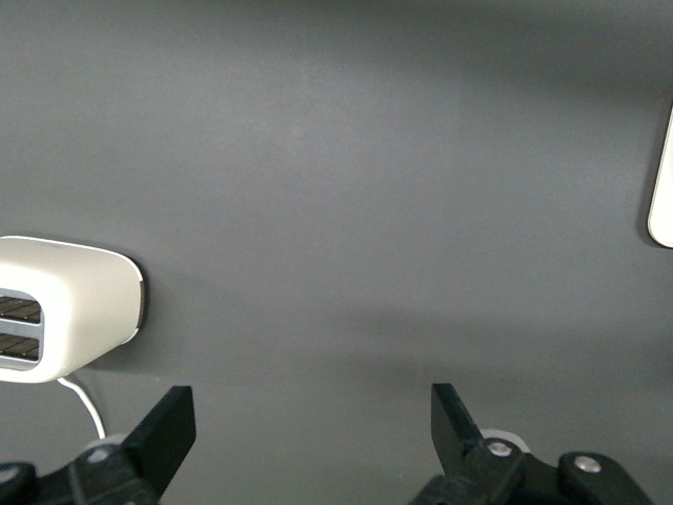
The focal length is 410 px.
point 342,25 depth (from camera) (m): 0.524
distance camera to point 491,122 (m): 0.531
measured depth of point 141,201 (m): 0.569
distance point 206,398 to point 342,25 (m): 0.554
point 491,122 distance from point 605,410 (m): 0.437
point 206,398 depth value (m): 0.605
